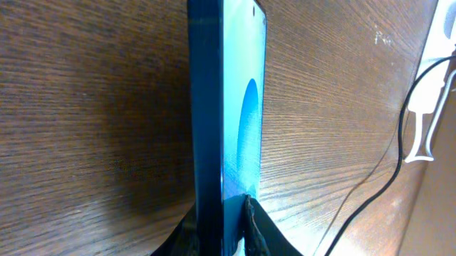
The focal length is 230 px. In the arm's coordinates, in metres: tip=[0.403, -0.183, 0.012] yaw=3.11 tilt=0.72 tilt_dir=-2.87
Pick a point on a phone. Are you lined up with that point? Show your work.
Phone: at (216, 35)
Spot straight below the gripper: (194, 186)
Error right in the image ≈ -0.022 m (as if seen from straight overhead; perspective puts the point's pixel right of the landing spot)
Error up in the image ≈ 0.063 m
Image right, in the arm's axes = (cos(yaw), sin(yaw)) = (cos(3.11), sin(3.11)) = (-1.000, 0.032)
Image up, in the arm's axes = (-sin(yaw), cos(yaw)) = (-0.032, -1.000)
Move = error right × image right + error up × image up = -0.022 × (-1.000, 0.032) + 0.063 × (-0.032, -1.000) = (0.020, -0.064) m
Goal = tip + move = (0.403, -0.183) + (0.020, -0.064) = (0.423, -0.247) m
Length of the move = √(0.020² + (-0.064)²) = 0.067 m
Lined up (within 0.02 m)? 0.067 ≥ 0.02, so no
